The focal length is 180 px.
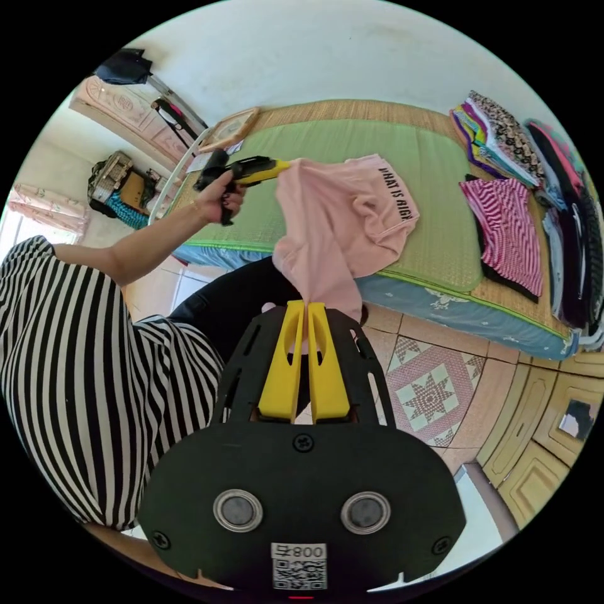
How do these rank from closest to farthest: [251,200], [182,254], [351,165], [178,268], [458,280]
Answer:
[458,280]
[351,165]
[251,200]
[182,254]
[178,268]

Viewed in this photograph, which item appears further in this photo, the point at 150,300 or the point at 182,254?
the point at 150,300

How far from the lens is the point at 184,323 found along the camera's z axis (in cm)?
29.0

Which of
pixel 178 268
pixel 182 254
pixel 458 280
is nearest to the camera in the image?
pixel 458 280

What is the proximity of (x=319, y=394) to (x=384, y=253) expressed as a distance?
35.5cm

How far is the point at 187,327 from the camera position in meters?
0.276

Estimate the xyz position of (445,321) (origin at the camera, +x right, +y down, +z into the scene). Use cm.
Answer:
(44.1, 4.9, 44.8)

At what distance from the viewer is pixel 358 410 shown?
0.057 metres

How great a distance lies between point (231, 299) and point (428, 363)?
847 mm

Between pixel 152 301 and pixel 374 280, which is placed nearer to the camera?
pixel 374 280

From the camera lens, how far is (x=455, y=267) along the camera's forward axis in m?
0.305

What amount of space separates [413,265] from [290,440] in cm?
39.8

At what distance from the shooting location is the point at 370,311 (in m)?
0.780

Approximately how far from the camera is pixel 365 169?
1.302 feet

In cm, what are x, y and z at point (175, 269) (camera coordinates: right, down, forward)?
(-106.8, -29.7, 121.9)

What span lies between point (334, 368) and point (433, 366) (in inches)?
34.37

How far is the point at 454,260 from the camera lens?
0.307 m

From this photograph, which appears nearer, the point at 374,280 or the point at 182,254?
the point at 374,280

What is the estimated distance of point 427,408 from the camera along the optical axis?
64.6 centimetres

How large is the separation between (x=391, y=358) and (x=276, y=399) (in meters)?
0.810

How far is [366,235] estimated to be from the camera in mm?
358

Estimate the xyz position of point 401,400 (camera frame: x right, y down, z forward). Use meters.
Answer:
(0.458, 0.449, 0.692)

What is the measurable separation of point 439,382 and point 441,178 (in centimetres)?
83.3
